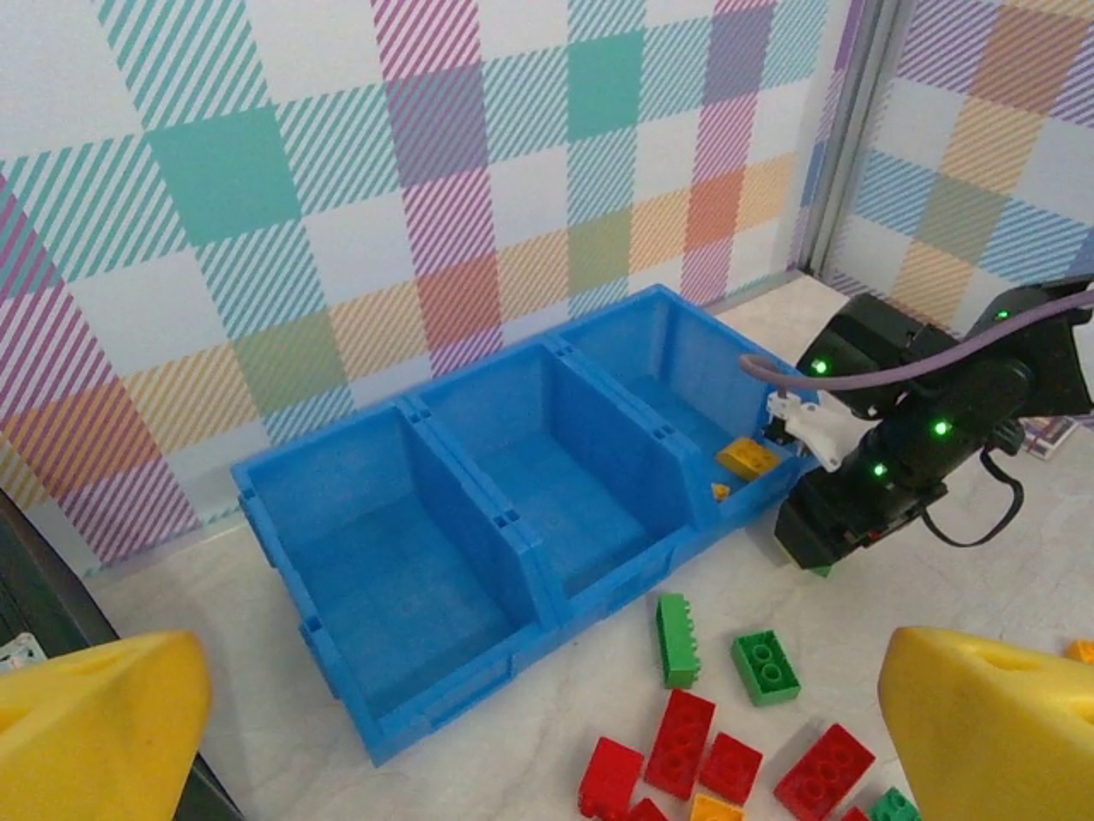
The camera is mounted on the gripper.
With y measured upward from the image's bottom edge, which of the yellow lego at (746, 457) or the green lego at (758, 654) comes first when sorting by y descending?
the yellow lego
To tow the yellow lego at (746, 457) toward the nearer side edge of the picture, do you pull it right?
yes
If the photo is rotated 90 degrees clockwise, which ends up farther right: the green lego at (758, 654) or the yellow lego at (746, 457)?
the yellow lego
